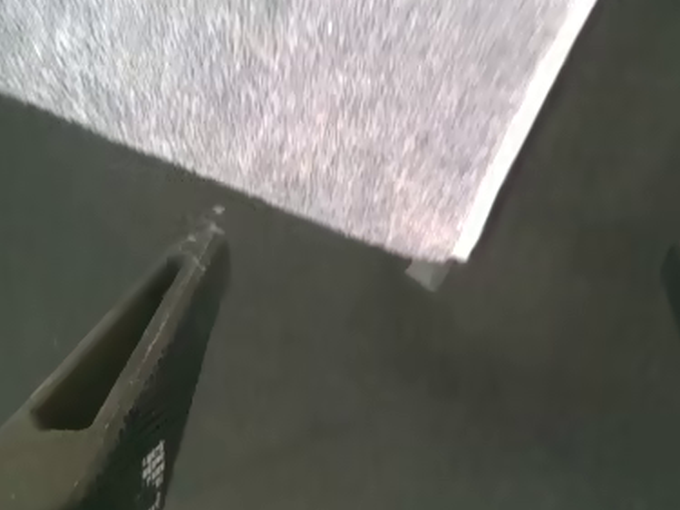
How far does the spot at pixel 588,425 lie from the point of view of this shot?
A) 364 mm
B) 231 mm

B

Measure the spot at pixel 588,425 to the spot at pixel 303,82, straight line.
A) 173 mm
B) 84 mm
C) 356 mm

A

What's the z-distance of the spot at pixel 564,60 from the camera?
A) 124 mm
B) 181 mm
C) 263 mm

B

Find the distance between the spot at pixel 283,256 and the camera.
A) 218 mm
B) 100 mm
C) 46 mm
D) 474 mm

A

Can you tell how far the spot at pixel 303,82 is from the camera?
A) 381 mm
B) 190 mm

B

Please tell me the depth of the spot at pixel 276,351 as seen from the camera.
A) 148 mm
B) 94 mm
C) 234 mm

C

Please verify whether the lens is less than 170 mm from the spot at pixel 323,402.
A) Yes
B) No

B

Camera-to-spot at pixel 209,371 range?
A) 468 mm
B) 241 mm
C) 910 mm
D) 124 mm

B

